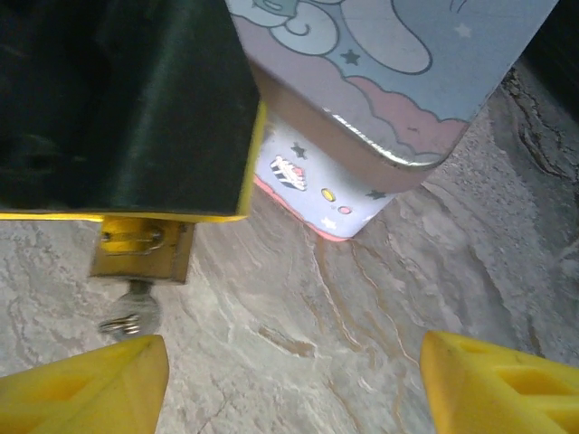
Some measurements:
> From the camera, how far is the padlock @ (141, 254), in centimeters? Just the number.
8.8
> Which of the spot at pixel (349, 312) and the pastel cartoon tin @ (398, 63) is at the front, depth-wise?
pastel cartoon tin @ (398, 63)
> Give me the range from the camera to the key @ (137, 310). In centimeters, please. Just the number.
9.3
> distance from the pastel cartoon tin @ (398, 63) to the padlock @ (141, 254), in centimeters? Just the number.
8.8
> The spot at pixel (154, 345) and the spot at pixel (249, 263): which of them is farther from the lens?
spot at pixel (249, 263)
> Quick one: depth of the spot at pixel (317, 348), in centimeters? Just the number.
14.3
